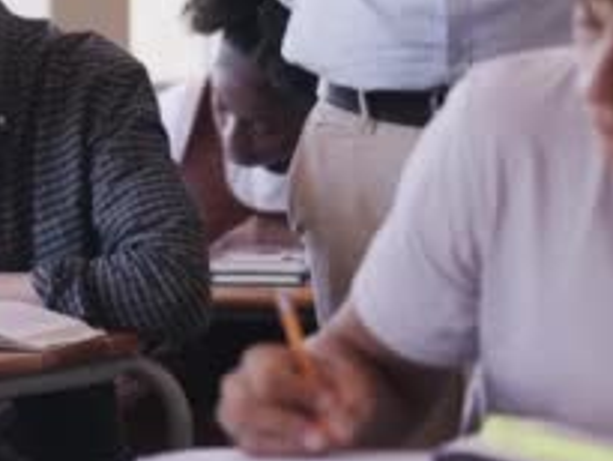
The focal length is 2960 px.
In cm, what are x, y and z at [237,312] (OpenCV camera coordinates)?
(-11, 13, 461)

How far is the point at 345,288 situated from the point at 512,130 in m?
1.75

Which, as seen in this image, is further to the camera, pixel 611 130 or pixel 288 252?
pixel 288 252

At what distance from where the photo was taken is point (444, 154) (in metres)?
2.42

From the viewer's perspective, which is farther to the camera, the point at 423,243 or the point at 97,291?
the point at 97,291

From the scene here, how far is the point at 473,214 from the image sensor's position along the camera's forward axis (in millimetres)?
2394

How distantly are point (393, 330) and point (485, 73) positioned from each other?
229 millimetres

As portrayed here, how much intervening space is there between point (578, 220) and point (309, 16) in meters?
1.85

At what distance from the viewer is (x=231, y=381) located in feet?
7.80

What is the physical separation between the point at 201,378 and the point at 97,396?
85 cm

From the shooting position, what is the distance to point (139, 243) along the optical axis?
3921mm

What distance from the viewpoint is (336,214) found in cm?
411

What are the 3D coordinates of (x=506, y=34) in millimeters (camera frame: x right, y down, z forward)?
(273, -267, 4026)

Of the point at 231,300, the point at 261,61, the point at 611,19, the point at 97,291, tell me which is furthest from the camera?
the point at 261,61

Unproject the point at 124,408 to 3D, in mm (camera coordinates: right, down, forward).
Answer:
(-256, 249, 4147)

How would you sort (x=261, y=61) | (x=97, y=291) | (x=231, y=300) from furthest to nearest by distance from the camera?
(x=261, y=61), (x=231, y=300), (x=97, y=291)

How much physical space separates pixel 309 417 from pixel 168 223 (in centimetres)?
160

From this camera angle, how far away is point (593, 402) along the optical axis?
2.37m

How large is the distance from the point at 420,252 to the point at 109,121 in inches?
64.9

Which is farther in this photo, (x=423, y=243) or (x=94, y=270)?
(x=94, y=270)

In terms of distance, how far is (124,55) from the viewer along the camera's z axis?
4.11 m

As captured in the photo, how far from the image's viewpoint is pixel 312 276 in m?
4.31

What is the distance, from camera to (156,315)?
12.8 ft
